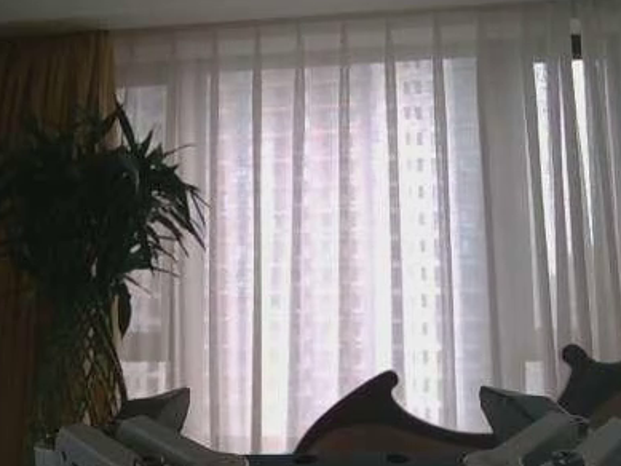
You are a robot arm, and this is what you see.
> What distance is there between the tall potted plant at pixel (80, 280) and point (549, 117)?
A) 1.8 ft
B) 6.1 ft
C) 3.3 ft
B) 6.1 ft
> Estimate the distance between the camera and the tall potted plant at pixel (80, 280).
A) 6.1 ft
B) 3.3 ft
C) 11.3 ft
A) 6.1 ft
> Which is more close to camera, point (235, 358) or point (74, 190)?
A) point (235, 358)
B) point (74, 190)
B) point (74, 190)
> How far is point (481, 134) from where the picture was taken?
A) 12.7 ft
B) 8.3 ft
B) 8.3 ft
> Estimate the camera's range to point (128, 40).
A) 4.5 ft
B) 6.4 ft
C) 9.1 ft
C) 9.1 ft
